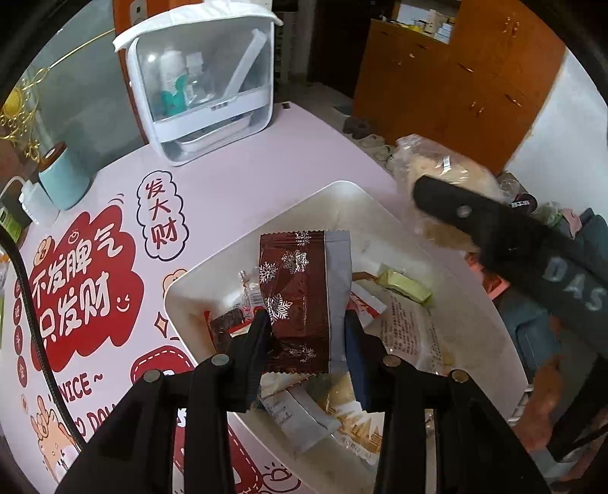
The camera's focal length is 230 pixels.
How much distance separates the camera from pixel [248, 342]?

3.4 inches

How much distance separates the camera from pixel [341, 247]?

4.9 inches

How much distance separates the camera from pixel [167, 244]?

11.9 inches

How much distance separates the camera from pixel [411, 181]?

4.3 inches

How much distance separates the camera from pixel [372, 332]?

7.9 inches

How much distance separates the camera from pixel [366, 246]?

12.0 inches

